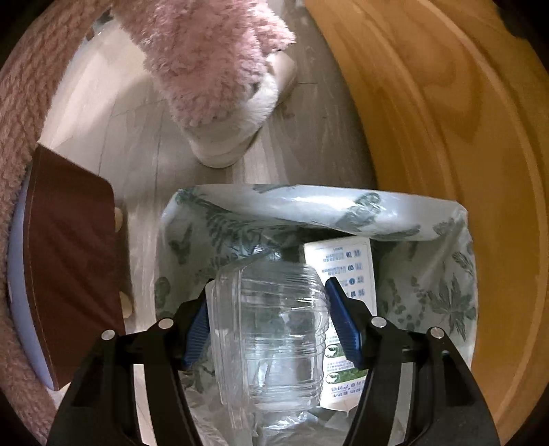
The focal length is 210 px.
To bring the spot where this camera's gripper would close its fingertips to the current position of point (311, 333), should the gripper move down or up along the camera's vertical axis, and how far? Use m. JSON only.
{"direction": "down", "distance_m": 0.022}

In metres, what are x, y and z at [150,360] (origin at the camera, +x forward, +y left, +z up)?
(0.051, 0.041, -0.044)

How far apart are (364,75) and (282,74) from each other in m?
0.14

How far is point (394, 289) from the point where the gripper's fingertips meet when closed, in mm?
133

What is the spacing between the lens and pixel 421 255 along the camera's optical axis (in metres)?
0.15

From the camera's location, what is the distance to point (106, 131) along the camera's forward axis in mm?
326

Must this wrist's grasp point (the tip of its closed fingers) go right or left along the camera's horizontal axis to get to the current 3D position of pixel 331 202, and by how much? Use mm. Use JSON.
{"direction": "right", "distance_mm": 25}

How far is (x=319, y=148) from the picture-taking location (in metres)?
0.30

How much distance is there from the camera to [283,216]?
0.322ft

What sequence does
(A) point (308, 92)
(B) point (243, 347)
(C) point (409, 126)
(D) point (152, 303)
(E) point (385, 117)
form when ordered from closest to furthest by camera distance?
(B) point (243, 347) → (C) point (409, 126) → (E) point (385, 117) → (D) point (152, 303) → (A) point (308, 92)

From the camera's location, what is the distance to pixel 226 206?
9.6 centimetres

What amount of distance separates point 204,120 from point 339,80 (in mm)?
277

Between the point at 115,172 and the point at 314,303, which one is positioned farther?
the point at 115,172

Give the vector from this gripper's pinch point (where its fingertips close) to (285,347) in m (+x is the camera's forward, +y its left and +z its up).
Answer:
(-0.031, -0.005, -0.027)

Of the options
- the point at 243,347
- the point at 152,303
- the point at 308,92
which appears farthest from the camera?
the point at 308,92

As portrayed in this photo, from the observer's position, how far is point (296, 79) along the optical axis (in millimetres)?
318

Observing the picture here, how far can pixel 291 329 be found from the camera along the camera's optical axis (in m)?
0.10

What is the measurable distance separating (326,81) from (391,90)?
17.6 centimetres

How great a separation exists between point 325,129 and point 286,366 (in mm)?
316

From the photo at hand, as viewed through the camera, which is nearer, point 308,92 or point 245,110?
point 245,110

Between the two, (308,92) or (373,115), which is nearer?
(373,115)

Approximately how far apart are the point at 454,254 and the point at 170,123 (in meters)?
0.44

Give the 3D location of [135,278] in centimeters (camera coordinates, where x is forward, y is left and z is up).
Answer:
(28.3, 22.4, -8.3)

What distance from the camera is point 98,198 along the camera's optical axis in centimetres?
18.7

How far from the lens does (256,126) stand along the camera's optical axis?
0.25 metres

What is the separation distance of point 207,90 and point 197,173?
5.75 inches

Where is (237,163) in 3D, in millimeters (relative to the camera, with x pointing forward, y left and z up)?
(300, 52, 95)
